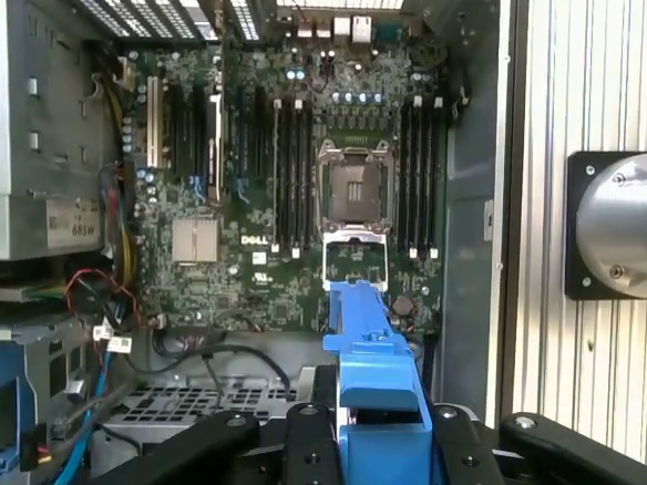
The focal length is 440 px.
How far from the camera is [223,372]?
0.46 metres

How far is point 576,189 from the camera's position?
1.525 feet

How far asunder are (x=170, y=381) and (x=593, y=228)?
1.537 ft

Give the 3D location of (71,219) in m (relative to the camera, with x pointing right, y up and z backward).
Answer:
(-0.210, 0.019, -0.367)

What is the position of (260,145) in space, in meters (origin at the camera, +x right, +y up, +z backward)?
(-0.062, 0.096, -0.437)

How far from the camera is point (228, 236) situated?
1.449ft

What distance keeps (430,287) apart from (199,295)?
233 millimetres

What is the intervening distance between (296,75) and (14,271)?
0.31m

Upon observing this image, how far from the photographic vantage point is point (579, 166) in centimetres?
46.4

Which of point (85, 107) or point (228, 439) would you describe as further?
point (85, 107)

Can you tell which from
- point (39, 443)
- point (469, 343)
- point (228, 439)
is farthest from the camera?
point (469, 343)

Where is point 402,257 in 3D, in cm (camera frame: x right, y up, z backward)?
(8.0, -1.5, -44.2)

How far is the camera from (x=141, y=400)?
42.5 cm

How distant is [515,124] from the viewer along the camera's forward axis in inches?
11.58

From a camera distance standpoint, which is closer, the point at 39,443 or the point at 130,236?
the point at 39,443

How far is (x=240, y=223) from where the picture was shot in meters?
0.44

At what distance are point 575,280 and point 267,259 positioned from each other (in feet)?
1.09

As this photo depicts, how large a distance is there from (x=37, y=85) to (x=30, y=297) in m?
0.17

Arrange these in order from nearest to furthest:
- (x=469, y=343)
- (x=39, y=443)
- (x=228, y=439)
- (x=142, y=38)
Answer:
(x=228, y=439) → (x=39, y=443) → (x=469, y=343) → (x=142, y=38)

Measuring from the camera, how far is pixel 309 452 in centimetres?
9.5

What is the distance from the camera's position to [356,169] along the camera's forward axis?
17.28 inches

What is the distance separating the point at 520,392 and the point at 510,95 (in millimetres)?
331

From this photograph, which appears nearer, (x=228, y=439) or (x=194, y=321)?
(x=228, y=439)
